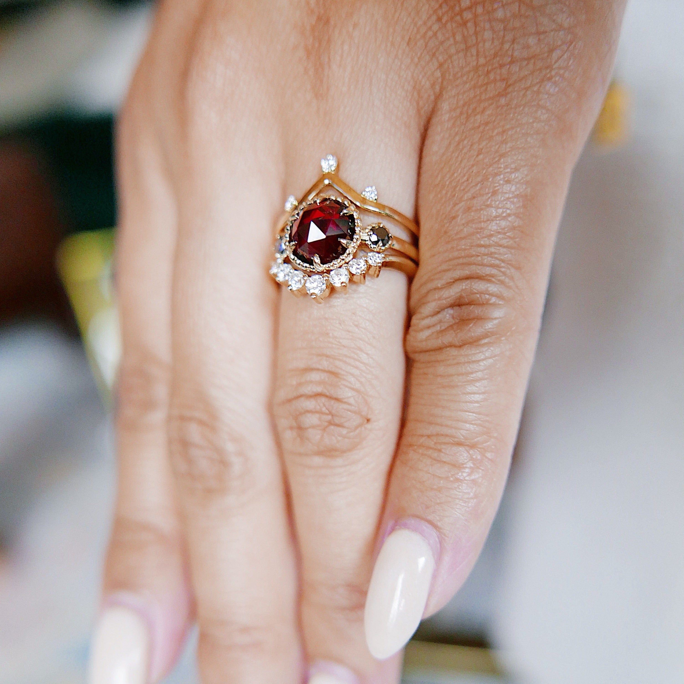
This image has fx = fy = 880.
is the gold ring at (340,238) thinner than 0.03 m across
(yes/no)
Yes.

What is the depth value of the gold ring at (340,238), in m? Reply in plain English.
The camera is 0.115 m from the gold ring at (340,238).

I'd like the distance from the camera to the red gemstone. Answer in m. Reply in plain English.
Somewhere near 0.116 m.

